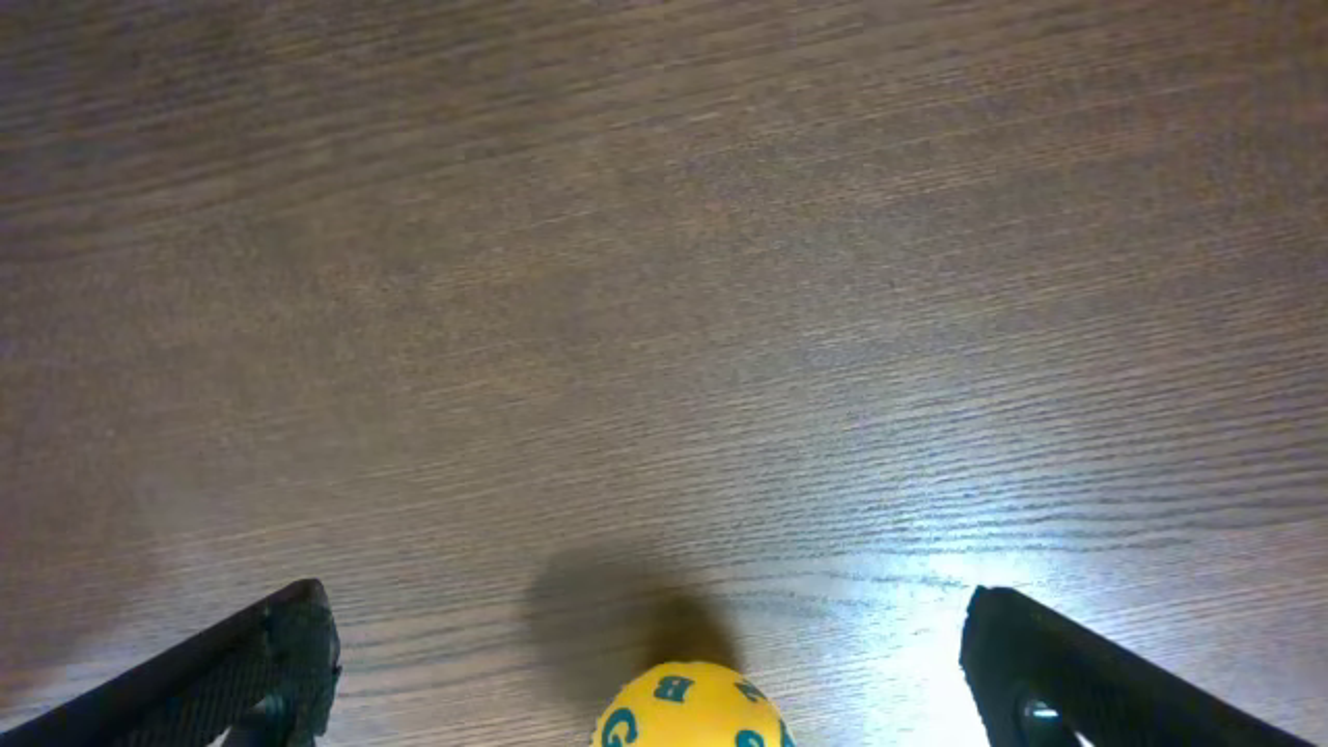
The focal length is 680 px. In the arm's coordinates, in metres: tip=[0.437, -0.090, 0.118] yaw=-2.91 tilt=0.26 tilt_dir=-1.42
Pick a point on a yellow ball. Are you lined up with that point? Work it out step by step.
Yellow ball: at (689, 706)
Where the gripper would land: (651, 412)
Error right in the image ≈ 0.010 m
Error up in the image ≈ -0.077 m
Image right, in the arm's axes = (cos(yaw), sin(yaw)) = (cos(-2.91), sin(-2.91)) = (-0.973, -0.230)
Image up, in the arm's axes = (-sin(yaw), cos(yaw)) = (0.230, -0.973)
Move = error right × image right + error up × image up = 0.010 × (-0.973, -0.230) + (-0.077) × (0.230, -0.973) = (-0.027, 0.073) m
Goal = tip + move = (0.437, -0.090) + (-0.027, 0.073) = (0.410, -0.017) m
Distance to move = √((-0.027)² + 0.073²) = 0.078 m
Lined up (within 0.02 m)? 0.078 ≥ 0.02, so no
